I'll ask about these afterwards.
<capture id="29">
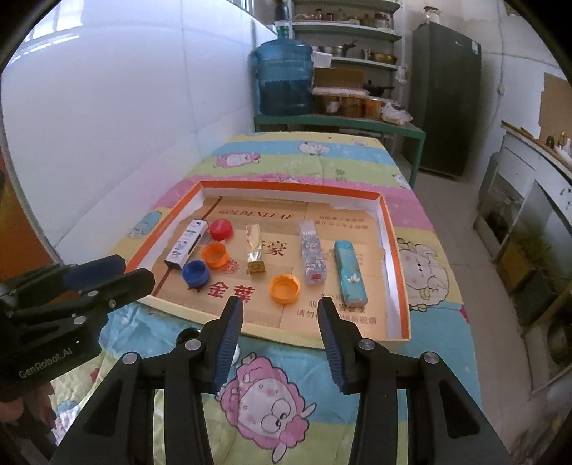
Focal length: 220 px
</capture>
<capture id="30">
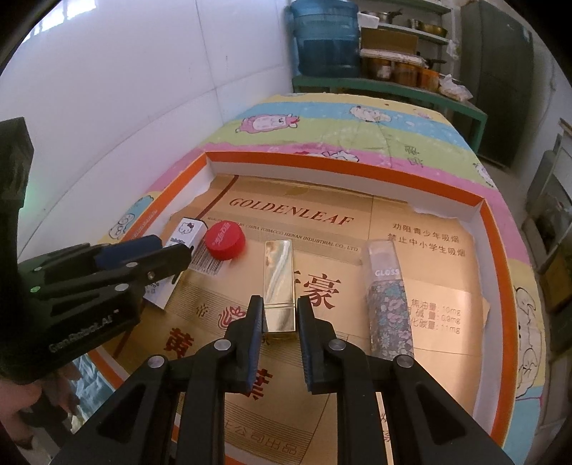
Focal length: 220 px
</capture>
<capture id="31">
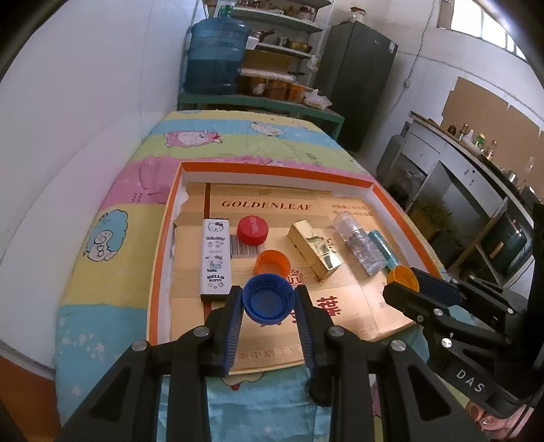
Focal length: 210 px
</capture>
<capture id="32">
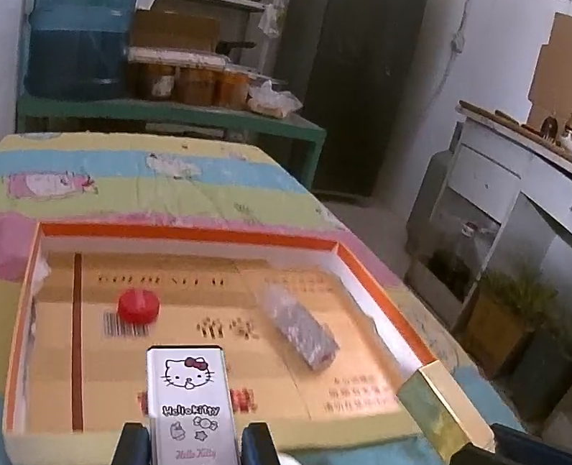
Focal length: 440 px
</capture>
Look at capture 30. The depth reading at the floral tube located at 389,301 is 0.107 meters.
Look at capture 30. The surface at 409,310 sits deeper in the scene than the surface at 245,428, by 0.029 meters.
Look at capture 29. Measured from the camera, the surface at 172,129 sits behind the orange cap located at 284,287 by 0.181 meters.
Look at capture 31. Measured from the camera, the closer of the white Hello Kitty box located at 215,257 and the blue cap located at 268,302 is the blue cap.
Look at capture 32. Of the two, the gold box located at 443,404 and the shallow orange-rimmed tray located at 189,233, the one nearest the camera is the gold box.
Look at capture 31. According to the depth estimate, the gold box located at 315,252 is 0.188 meters from the camera.
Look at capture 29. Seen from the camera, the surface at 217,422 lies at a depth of 0.128 meters.
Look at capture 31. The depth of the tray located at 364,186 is 0.311 meters.
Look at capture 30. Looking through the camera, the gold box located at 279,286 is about 0.121 meters away.
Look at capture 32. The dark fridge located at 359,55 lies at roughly 2.127 meters from the camera.
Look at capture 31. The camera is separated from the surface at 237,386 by 0.114 meters.
